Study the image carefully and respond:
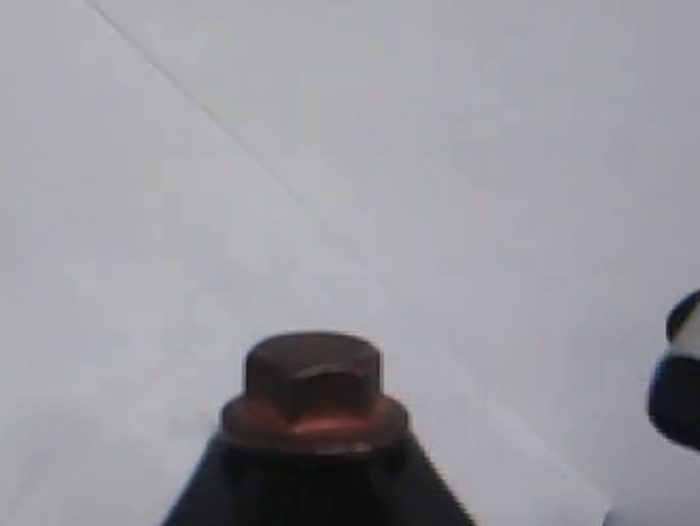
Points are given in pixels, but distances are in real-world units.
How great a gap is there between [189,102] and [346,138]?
0.380 feet

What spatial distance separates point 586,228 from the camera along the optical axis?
2.058 ft

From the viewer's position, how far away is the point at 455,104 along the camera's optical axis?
0.633m

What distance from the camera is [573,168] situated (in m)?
0.619

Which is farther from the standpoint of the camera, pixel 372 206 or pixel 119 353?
pixel 372 206

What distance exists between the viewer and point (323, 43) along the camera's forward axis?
0.653 metres

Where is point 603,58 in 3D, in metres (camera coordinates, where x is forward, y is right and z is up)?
(0.593, 0.142, 0.115)

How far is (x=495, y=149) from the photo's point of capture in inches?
24.91

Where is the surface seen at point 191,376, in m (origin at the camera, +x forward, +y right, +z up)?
(0.528, -0.080, -0.057)

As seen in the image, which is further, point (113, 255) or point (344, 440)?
point (113, 255)

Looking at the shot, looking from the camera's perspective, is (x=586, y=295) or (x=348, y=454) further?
(x=586, y=295)

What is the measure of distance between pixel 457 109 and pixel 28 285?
27.9 centimetres

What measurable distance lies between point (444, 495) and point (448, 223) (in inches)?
22.23

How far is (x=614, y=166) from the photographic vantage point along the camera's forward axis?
2.000 ft

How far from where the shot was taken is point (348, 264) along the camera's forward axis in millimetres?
692

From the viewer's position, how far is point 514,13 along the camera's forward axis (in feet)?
1.979

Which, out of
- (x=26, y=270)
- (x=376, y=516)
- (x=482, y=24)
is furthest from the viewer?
(x=482, y=24)

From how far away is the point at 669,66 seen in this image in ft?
1.907

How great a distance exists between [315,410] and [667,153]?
0.530m

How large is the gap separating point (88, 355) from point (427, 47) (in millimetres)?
280

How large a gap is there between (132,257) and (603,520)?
1.114 feet

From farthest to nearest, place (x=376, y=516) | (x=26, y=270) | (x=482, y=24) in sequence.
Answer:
(x=482, y=24)
(x=26, y=270)
(x=376, y=516)

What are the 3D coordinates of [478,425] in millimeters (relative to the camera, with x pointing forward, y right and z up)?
(649, 78, -99)
